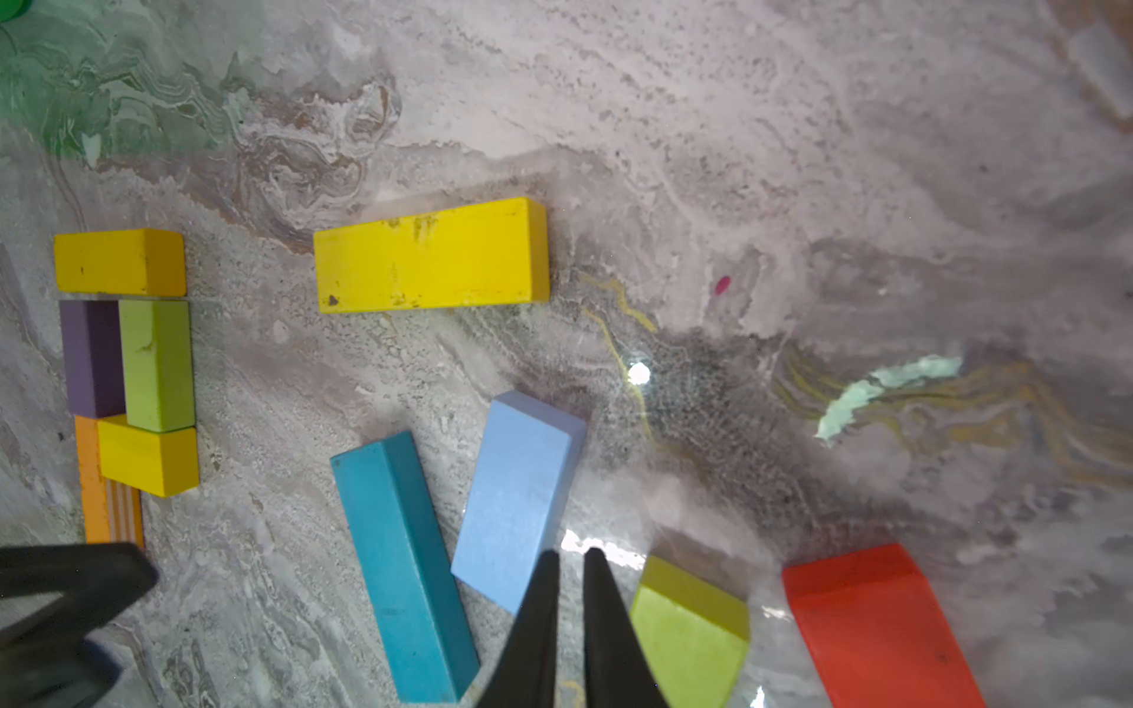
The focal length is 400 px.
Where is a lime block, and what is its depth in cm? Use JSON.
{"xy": [156, 364], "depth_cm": 19.2}
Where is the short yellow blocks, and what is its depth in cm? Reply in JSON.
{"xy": [120, 263], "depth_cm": 19.5}
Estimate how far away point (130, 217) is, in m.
0.22
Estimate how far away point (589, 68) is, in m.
0.12
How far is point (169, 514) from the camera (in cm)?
22.5
